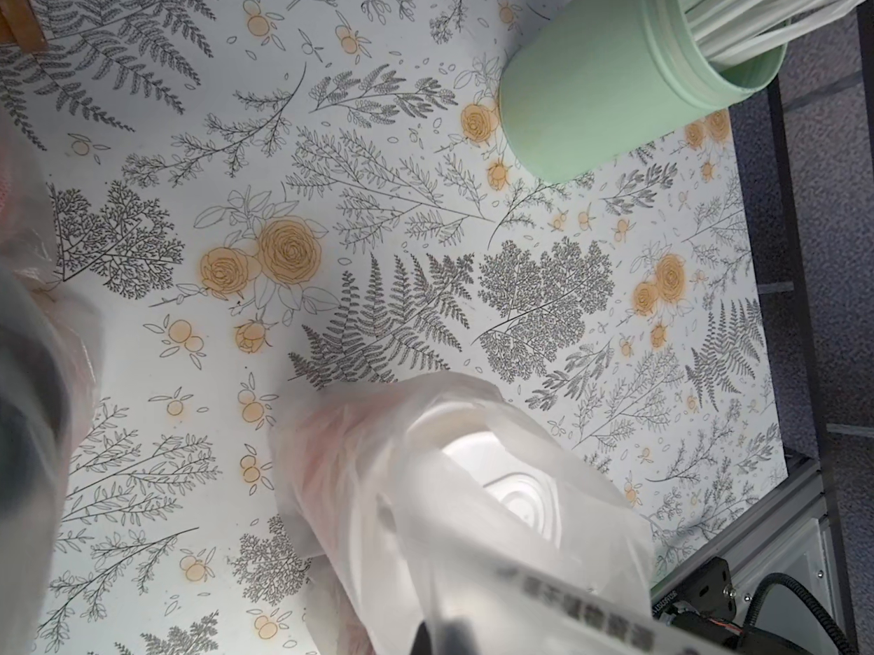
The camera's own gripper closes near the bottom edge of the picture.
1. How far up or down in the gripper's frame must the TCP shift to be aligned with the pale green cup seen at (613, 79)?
10.7 centimetres up
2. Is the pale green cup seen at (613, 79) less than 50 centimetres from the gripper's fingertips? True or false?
True
